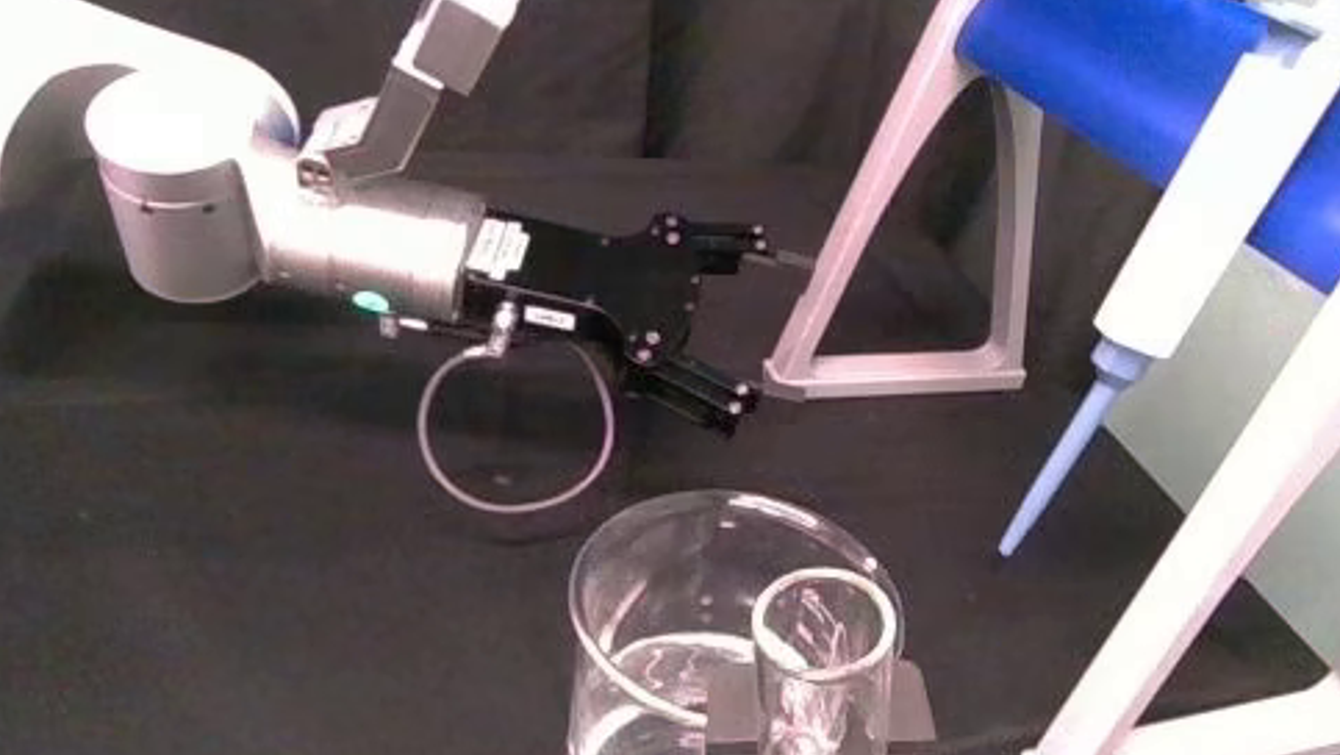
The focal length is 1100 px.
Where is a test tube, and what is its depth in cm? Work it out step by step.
Location: (825, 620)
Edges: (761, 743), (886, 743)
Apparent size = 886 - 761 = 125 px
True size ≈ 1.6 cm
Depth = focal length × true size / apparent size = 1100 × 1.6 / 125 = 14.1 cm
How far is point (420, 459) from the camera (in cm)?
53.6
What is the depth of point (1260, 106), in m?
0.35
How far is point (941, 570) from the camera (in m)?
0.53
